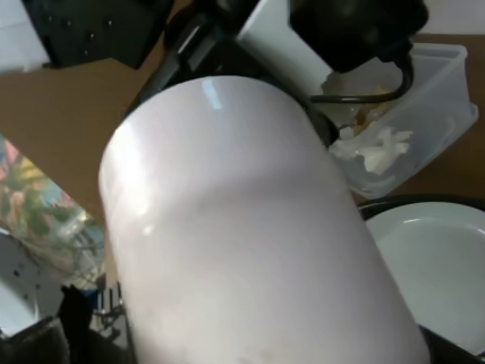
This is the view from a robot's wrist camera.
Relative to the hand, does the plate at pixel (453, 253) fall on the left or right? -> Right.
Find the distance between the plate at pixel (453, 253) and the camera. Roughly is fine. -> 370 mm.
